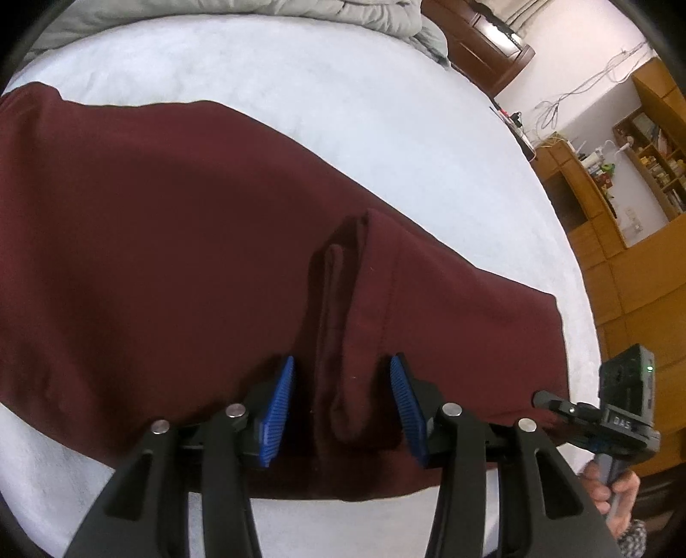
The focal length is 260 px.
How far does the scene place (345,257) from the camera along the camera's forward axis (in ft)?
0.44

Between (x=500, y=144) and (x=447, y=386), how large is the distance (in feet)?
2.60

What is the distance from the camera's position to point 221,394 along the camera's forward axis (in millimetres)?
99

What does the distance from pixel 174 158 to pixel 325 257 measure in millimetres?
111

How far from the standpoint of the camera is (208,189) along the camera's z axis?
124 millimetres

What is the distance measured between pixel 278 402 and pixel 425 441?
51 millimetres

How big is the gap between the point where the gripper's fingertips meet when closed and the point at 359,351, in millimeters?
17

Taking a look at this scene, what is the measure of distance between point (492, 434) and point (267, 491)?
95 mm

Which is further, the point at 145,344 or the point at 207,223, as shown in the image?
the point at 207,223

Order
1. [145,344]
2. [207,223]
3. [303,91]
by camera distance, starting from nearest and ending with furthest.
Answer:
[145,344]
[207,223]
[303,91]

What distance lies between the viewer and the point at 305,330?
12.3 centimetres

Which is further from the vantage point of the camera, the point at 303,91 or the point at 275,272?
the point at 303,91

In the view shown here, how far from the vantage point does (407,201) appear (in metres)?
0.22

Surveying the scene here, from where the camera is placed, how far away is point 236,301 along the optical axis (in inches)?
4.52

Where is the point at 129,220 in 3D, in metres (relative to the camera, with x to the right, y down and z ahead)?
(-0.110, -0.037, 0.101)

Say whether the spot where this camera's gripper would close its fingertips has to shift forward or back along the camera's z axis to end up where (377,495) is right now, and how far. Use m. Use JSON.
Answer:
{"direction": "back", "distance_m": 0.032}

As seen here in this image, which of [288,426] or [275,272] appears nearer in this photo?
[288,426]

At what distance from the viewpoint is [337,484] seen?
0.10 m

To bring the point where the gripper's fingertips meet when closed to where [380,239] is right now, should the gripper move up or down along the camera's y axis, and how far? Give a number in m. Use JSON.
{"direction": "up", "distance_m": 0.062}

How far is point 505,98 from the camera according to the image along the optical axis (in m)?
1.26

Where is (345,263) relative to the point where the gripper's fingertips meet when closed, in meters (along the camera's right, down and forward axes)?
(0.003, -0.049, 0.003)

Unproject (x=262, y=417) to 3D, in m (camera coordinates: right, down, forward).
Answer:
(-0.025, 0.039, 0.073)

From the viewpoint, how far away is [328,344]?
11.8cm

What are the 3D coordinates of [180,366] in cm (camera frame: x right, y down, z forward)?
(-6.9, 3.2, 9.5)

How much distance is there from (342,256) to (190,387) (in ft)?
0.32

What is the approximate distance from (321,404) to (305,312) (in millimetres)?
44

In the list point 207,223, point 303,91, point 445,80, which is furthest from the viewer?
point 445,80
